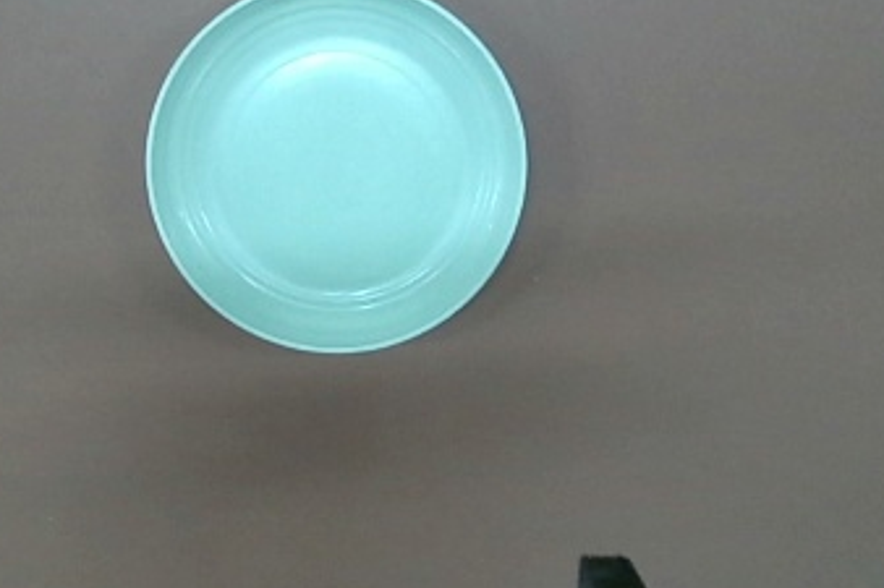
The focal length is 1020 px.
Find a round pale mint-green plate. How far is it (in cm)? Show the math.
Position in the image: (333, 145)
Edge pixels: (147, 163), (524, 163)
Size in the image = 524 - 147 = 377 px
Actual size ~ 19.5 cm
Distance from the camera = focal length * actual size / size in the image = 1020 * 19.5 / 377 = 52.8 cm
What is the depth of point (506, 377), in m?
0.57
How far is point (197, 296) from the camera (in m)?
0.56
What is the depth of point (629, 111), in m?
0.54
